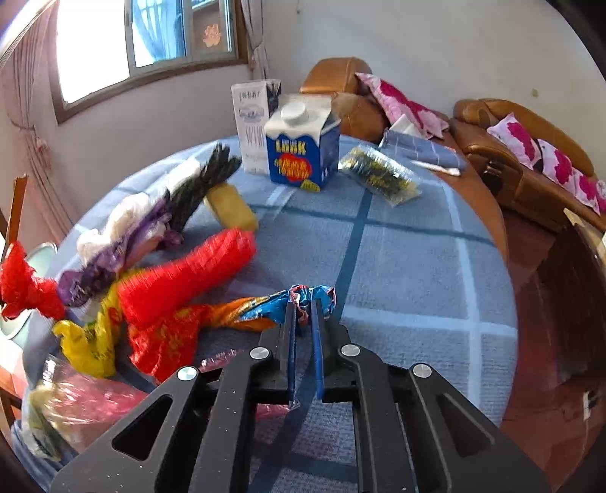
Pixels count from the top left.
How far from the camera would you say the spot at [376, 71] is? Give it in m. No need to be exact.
1.73 meters

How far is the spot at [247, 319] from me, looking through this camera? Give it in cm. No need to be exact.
14 centimeters

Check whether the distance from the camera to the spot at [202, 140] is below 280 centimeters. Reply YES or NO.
YES

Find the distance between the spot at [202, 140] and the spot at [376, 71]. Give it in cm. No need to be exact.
178 centimeters

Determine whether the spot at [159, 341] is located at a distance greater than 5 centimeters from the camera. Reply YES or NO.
YES

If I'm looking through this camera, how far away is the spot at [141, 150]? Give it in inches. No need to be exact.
47 inches

